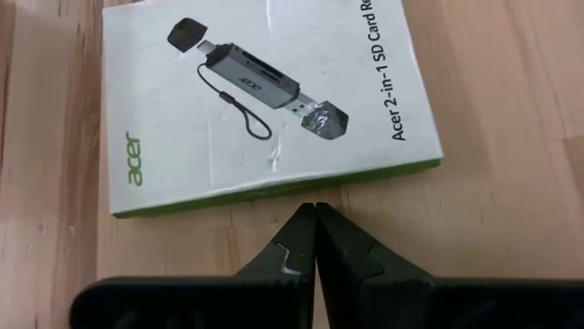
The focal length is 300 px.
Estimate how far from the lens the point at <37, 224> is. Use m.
0.119 m.
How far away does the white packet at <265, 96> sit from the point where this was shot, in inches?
I'd say 4.0 in.
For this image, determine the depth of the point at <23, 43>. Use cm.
The depth is 13.6 cm.
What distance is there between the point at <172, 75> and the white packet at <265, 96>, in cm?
3.6 cm or so.
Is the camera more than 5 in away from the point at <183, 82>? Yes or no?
no
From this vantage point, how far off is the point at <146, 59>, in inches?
4.3 in or so.
